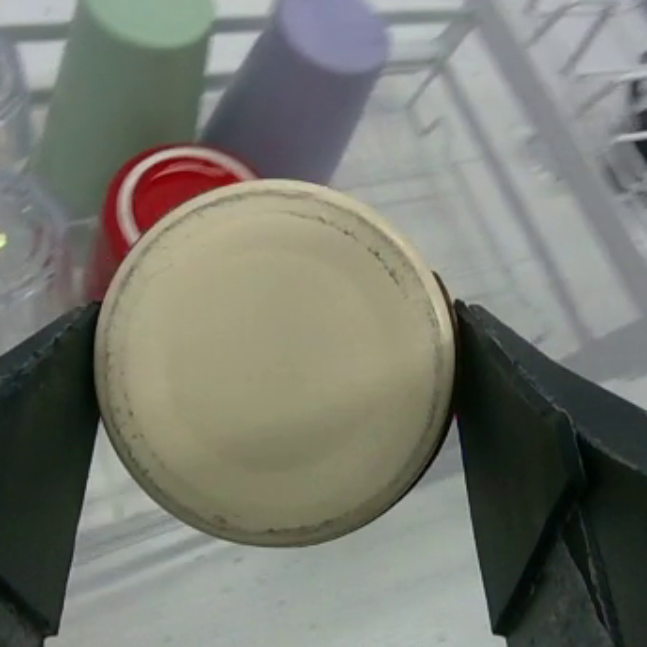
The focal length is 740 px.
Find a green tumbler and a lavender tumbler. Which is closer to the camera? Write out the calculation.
Green tumbler: at (130, 72), depth: about 32.7 cm
Lavender tumbler: at (290, 110), depth: about 37.1 cm
Depths: 32.7 < 37.1
Closer to the camera: green tumbler
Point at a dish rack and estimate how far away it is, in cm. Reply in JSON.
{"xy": [478, 147], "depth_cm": 56.9}
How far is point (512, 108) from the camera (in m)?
0.65
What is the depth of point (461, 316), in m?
0.14
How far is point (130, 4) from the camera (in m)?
0.32
